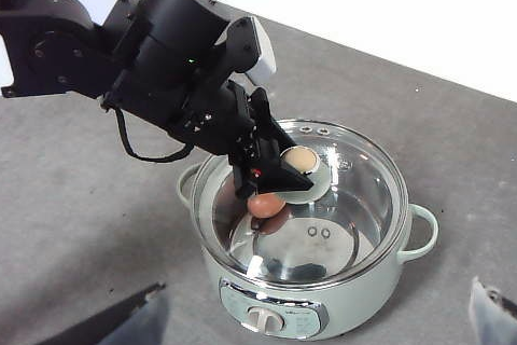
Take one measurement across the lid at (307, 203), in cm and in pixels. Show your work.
Real size ≈ 23.4 cm
Edges: (211, 254), (391, 159)
Size in pixels = √((391 − 211)² + (254 − 159)²) = 204 px
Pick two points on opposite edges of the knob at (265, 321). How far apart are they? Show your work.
Real size ≈ 3.9 cm
Edges: (247, 315), (282, 327)
Size in pixels = √((282 − 247)² + (327 − 315)²) = 37 px
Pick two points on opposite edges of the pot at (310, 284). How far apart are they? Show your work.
Real size ≈ 24.2 cm
Edges: (210, 278), (404, 181)
Size in pixels = √((404 − 210)² + (278 − 181)²) = 217 px
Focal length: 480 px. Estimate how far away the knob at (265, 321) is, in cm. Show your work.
Depth = focal length × real size / size in pixels = 480 × 3.9 / 37 = 50.6 cm
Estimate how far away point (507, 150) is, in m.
0.772
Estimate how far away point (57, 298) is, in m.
0.617
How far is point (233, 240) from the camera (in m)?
0.597
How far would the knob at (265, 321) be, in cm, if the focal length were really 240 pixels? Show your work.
Depth = focal length × real size / size in pixels = 240 × 3.9 / 37 = 25.3 cm
